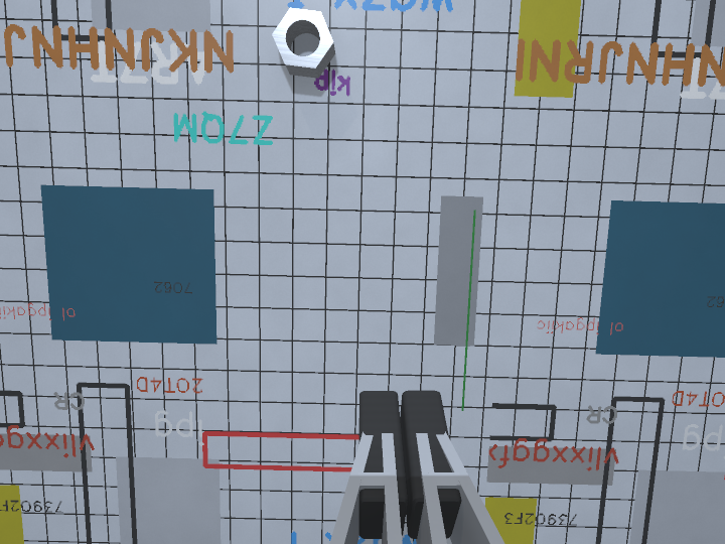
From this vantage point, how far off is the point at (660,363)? 0.223m
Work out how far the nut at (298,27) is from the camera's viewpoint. 0.195m
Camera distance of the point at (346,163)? 0.210m
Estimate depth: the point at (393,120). 0.207m
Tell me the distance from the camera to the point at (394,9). 0.200m
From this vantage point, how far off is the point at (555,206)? 0.213m
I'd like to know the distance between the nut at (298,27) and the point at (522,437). 0.251m
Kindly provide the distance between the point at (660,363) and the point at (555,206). 0.108m
